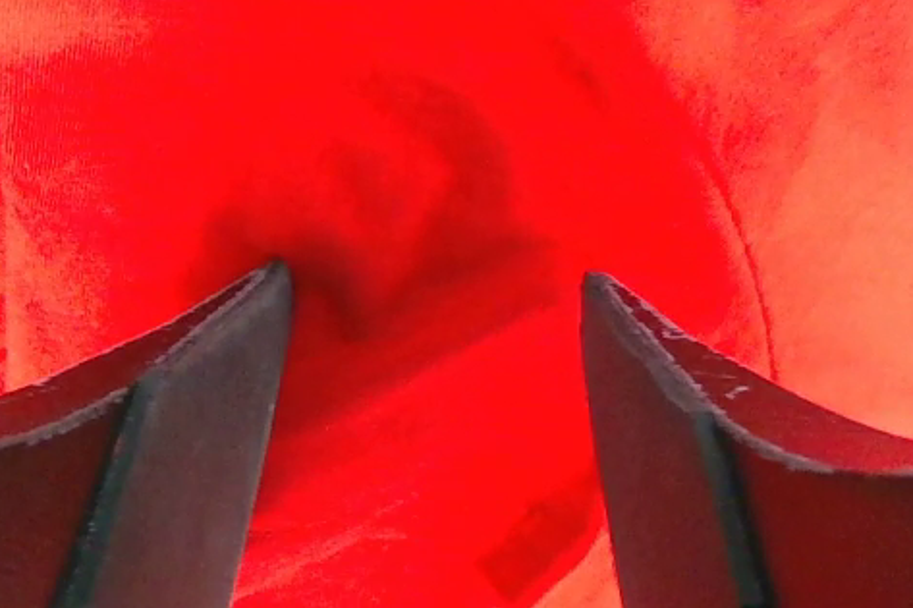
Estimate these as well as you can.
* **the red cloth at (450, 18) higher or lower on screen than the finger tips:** higher
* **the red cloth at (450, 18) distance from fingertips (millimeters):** 51
